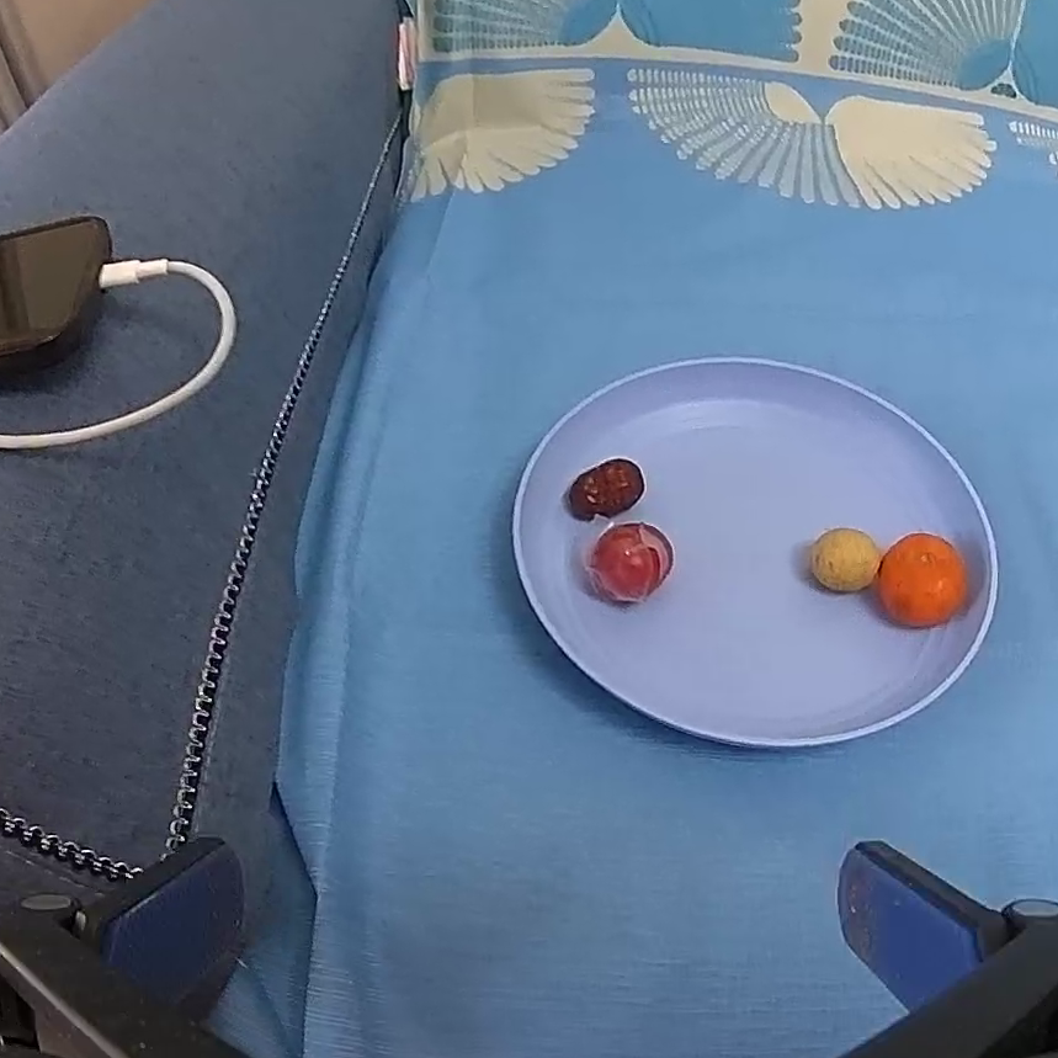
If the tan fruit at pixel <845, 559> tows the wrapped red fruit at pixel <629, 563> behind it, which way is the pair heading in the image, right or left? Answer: right
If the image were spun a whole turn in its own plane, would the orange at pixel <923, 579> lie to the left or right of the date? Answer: right
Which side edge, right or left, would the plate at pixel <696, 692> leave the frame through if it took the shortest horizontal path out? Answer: right
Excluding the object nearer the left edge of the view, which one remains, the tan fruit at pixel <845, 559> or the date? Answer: the tan fruit
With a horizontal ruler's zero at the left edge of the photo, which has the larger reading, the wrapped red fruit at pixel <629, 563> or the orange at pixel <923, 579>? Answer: the orange
